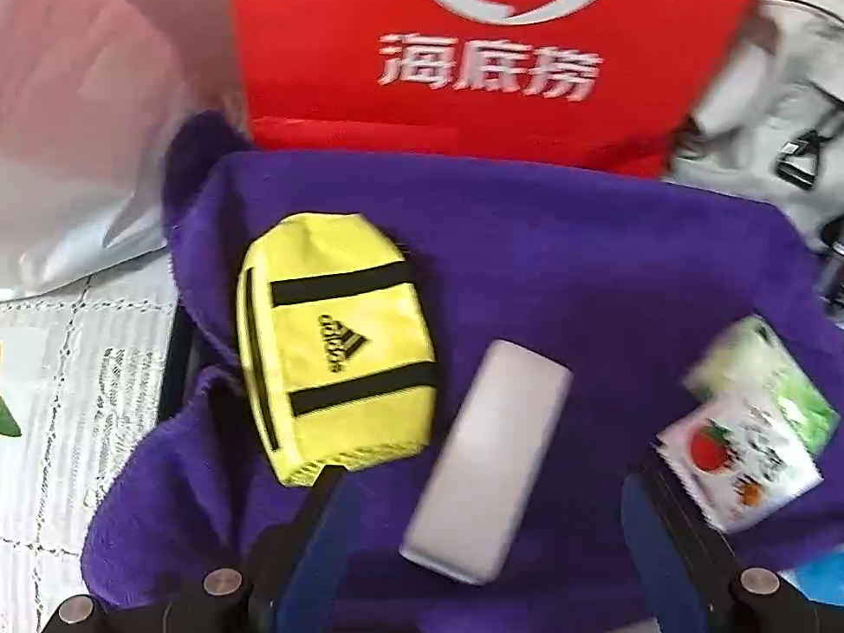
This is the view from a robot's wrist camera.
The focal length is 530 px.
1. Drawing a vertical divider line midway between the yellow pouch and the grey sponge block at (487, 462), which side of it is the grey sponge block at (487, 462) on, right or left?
Right
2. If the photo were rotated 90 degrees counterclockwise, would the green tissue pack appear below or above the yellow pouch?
Above
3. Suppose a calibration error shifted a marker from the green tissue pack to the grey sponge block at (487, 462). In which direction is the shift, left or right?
Left
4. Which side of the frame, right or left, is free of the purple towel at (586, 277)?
Left
